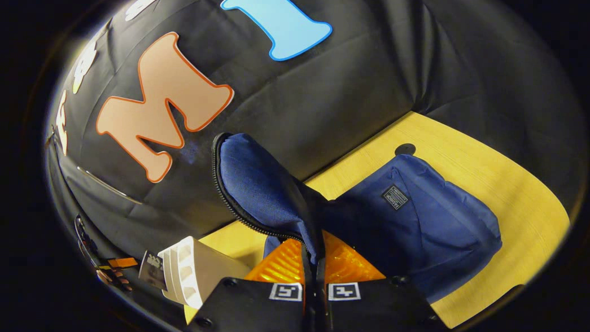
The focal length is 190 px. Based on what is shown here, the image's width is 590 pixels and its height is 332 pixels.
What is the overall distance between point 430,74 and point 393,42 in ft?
0.461

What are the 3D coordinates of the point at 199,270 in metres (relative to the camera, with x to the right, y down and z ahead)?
(-0.197, 0.236, 0.261)

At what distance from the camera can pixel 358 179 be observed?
15.56 inches

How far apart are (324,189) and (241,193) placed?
348 millimetres

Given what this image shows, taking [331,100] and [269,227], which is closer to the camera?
[269,227]

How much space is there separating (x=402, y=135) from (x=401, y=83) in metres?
0.155

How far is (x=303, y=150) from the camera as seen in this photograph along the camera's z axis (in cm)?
43.7

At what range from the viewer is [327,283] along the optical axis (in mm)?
68

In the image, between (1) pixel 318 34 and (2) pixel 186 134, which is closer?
(1) pixel 318 34

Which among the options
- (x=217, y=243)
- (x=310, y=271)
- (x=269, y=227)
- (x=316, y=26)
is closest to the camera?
(x=310, y=271)

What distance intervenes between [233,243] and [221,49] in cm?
61.0

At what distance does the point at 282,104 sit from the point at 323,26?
212 millimetres

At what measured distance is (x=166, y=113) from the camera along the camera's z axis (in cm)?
30.1

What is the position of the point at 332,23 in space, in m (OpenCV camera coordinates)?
(0.063, -0.327, 0.246)

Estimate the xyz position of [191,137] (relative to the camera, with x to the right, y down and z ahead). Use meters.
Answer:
(-0.238, -0.069, 0.354)

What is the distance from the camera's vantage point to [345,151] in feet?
1.544

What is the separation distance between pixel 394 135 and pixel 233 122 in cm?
39.5

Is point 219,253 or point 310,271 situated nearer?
point 310,271

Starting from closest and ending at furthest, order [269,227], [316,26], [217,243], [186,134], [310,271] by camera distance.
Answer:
[310,271]
[269,227]
[316,26]
[186,134]
[217,243]

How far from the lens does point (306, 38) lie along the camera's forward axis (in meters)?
0.266

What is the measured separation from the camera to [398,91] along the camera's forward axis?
363 mm

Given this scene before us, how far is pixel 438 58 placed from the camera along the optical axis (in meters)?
0.257

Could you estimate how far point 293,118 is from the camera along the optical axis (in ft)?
1.242
